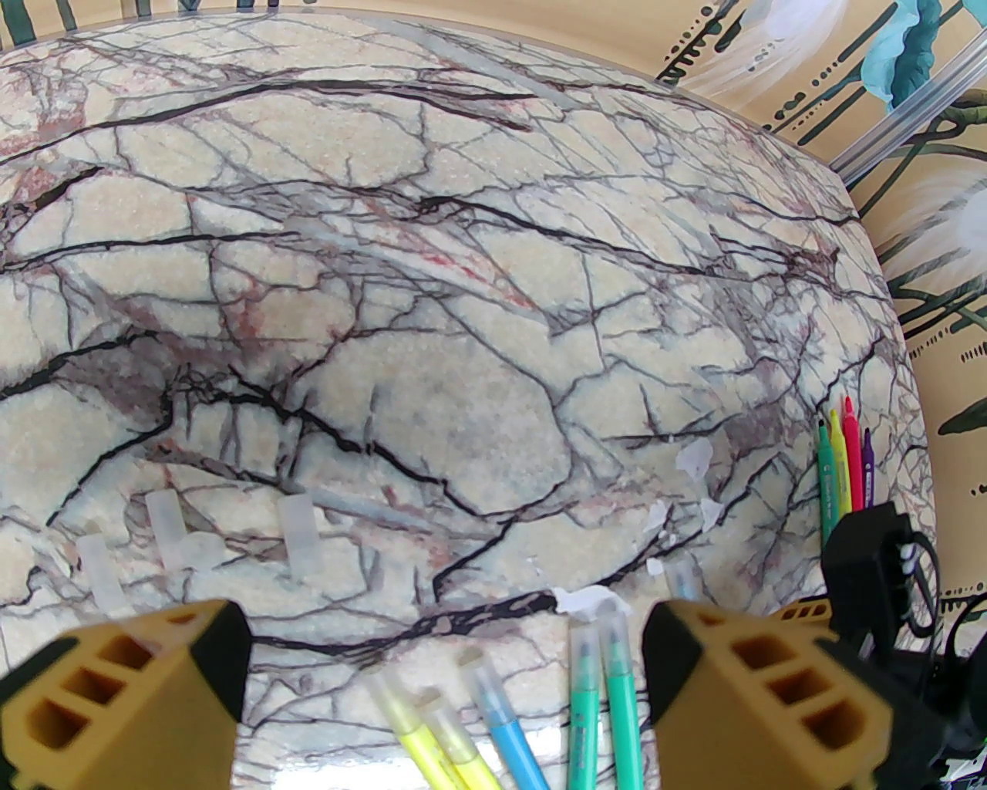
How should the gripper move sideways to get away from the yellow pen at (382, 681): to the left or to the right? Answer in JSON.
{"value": "right"}
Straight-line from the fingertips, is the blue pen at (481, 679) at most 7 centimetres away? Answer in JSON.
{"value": false}
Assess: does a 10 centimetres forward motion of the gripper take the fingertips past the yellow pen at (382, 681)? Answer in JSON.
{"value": true}
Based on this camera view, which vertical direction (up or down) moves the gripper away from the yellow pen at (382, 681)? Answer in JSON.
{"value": "up"}
